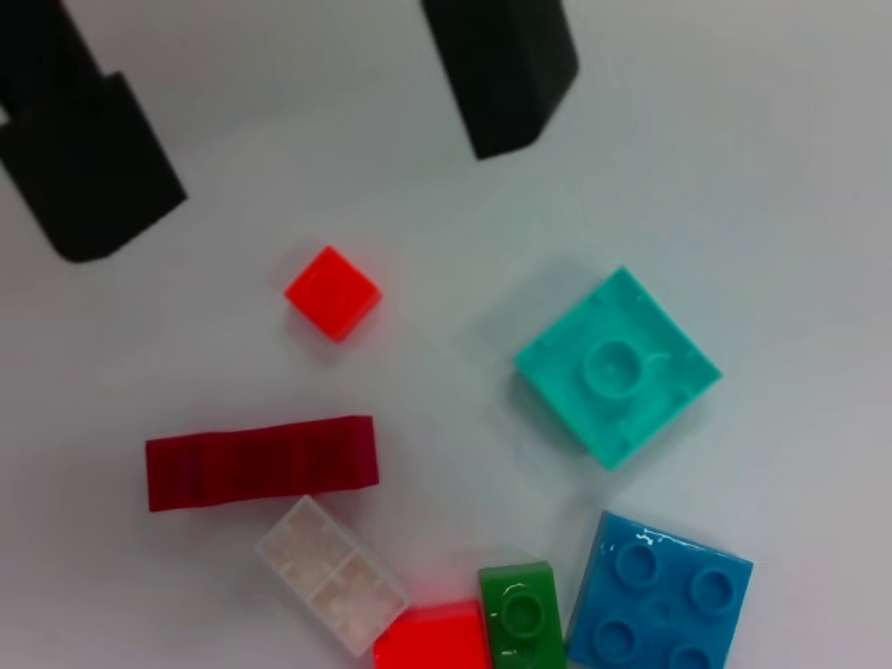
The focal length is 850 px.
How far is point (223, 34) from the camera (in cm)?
20.4
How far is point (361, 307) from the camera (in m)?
0.188
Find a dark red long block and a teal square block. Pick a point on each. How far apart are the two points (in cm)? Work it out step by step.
Dark red long block: pixel (321, 456), depth ≈ 18.1 cm
Teal square block: pixel (618, 370), depth ≈ 18.4 cm
Offset in the image plane ≈ 6.7 cm
Depth offset = 18.4 − 18.1 = 0.3 cm
Straight-line distance = √(offset in the image plane² + depth offset²) = √(6.7² + 0.3²) = 6.7 cm
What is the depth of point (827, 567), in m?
0.185
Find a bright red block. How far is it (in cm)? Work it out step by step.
Position in the image: (329, 293)
Opposite edges: (305, 269), (360, 319)
Size in pixels = √((360 − 305)² + (319 − 269)²) = 74 px
Physical size ≈ 1.7 cm
Depth = focal length × physical size ÷ size in pixels = 850 × 1.7 ÷ 74 = 19.5 cm
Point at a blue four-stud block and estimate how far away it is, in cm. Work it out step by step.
Position in the image: (661, 595)
Opposite edges: (583, 585), (733, 628)
Size in pixels = √((733 − 583)² + (628 − 585)²) = 156 px
Physical size ≈ 3.1 cm
Depth = focal length × physical size ÷ size in pixels = 850 × 3.1 ÷ 156 = 16.9 cm
